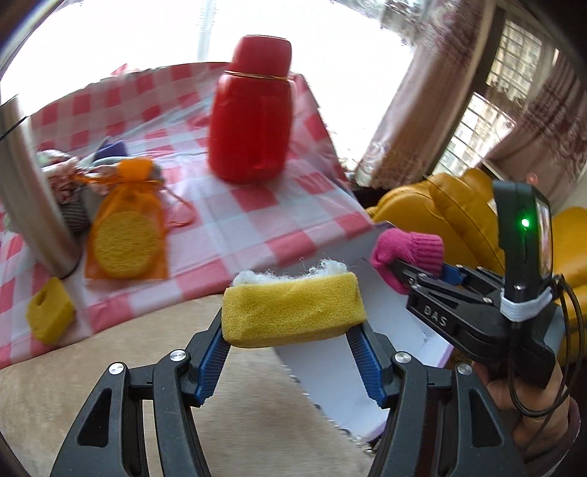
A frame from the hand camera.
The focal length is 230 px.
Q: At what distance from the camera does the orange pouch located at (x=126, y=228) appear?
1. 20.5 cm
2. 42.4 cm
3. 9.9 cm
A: 1
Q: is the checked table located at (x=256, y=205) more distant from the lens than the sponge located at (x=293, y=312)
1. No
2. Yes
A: 2
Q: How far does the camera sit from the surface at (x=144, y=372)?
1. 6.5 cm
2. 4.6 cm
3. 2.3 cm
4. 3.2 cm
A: 1
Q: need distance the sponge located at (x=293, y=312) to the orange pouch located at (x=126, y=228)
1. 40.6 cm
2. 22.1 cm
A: 2
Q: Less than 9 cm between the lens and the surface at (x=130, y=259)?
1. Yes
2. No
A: 2
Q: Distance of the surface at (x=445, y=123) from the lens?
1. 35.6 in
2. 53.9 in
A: 1
